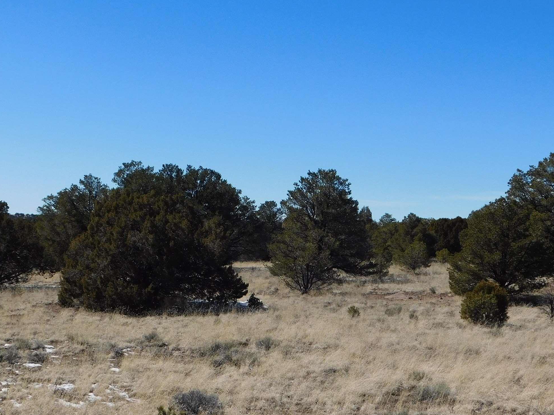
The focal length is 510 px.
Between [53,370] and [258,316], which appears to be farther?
[258,316]

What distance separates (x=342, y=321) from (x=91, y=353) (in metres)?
9.31

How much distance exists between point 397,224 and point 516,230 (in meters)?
31.1

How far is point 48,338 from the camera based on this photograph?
14.0 m

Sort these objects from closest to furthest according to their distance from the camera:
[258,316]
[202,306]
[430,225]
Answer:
[258,316]
[202,306]
[430,225]

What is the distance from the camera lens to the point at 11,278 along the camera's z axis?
94.8 feet

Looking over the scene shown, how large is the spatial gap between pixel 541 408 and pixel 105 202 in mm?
20593

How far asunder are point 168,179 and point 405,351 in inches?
1023

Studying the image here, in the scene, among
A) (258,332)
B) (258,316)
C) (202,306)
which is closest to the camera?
(258,332)

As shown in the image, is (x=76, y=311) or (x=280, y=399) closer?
(x=280, y=399)

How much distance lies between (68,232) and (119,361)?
24283 millimetres

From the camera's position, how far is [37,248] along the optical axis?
29501mm

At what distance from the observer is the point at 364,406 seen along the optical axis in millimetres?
8962

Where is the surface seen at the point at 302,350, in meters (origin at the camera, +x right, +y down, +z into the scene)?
(0.69, 3.88, 13.51)

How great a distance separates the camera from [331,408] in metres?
8.76

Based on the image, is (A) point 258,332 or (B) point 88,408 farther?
(A) point 258,332

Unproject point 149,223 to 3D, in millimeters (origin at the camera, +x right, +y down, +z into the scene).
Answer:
(-5617, 743, 22033)

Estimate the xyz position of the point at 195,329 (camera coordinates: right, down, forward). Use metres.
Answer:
(-2.66, 3.98, 16.15)

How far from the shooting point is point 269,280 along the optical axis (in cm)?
3761

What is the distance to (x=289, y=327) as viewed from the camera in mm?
16579

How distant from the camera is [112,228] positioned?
21857mm

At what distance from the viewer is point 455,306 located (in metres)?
23.4

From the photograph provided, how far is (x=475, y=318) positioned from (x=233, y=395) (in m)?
11.6
